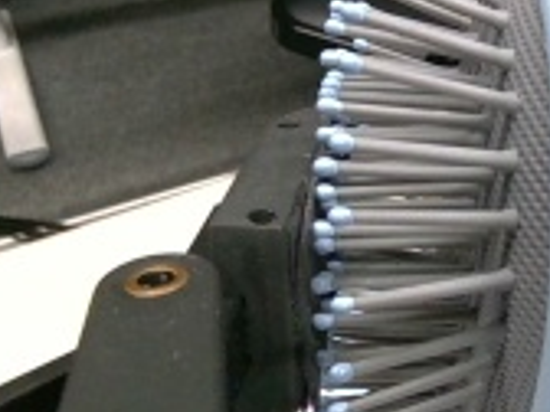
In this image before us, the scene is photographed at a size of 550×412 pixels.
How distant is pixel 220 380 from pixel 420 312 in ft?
0.11

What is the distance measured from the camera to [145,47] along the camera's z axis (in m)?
1.61

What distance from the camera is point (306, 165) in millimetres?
99

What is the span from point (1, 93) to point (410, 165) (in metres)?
1.46

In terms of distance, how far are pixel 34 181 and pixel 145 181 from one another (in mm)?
182

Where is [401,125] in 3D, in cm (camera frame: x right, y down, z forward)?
(1.7, -1.1, 9.4)

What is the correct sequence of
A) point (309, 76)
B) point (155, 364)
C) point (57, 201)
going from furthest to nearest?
point (309, 76) → point (57, 201) → point (155, 364)

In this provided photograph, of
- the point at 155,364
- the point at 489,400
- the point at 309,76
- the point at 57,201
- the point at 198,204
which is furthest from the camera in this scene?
the point at 309,76

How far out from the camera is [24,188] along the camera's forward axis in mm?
1319

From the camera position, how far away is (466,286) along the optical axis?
0.09 metres

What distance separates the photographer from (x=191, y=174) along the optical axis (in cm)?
132.6

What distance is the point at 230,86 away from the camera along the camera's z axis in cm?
150.7

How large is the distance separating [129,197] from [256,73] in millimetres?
413

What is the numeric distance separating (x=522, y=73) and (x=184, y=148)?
1.31 m

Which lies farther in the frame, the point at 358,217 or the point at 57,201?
the point at 57,201

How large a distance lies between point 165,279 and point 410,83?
0.128 feet

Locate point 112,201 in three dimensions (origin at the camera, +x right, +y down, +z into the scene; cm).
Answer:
(-26.2, -1.0, 129.0)

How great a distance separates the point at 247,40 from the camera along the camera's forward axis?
162.0 centimetres

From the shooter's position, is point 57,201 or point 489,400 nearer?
point 489,400

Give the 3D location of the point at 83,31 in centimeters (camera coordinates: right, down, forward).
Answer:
(-40.5, -38.5, 165.9)

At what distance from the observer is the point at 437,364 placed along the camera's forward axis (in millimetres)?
91

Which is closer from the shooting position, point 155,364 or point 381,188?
point 155,364

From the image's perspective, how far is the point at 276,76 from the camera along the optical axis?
5.011 feet
